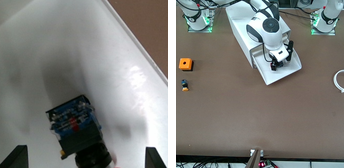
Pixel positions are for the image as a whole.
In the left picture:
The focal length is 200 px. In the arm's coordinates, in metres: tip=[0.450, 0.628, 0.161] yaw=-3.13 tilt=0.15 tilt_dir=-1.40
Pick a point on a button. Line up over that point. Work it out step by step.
Button: at (81, 141)
Going straight down, the gripper lands at: (88, 151)
Error right in the picture ~ -0.006 m
Error up in the picture ~ 0.008 m
Picture right, in the arm's axes = (cos(yaw), sin(yaw)) = (cos(-3.13), sin(-3.13)) = (-1.000, -0.012)
Picture up, in the arm's axes = (-sin(yaw), cos(yaw)) = (0.012, -1.000)
Move = error right * picture right + error up * picture up = -0.006 * (-1.000, -0.012) + 0.008 * (0.012, -1.000) = (0.006, -0.008) m
Target = tip + move = (0.450, 0.628) + (0.006, -0.008) = (0.456, 0.620) m
Length of the move = sqrt(0.006**2 + (-0.008)**2) = 0.010 m
Lined up before the move (within 0.02 m)? 0.010 < 0.02, so yes
